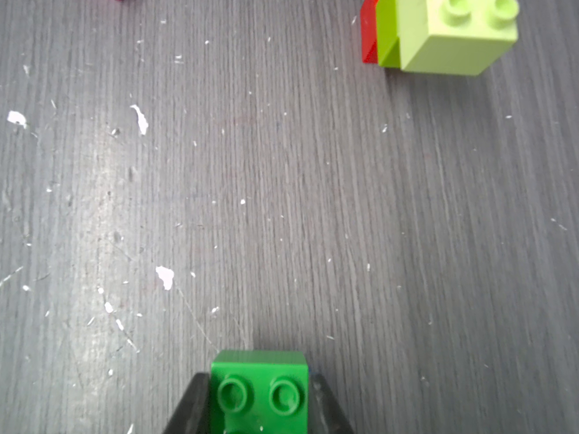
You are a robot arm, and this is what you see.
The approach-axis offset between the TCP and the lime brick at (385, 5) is 10 cm.
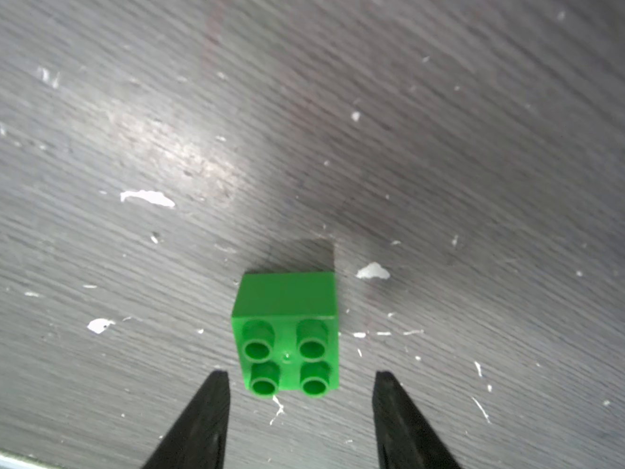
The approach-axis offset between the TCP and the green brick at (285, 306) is 1 cm.
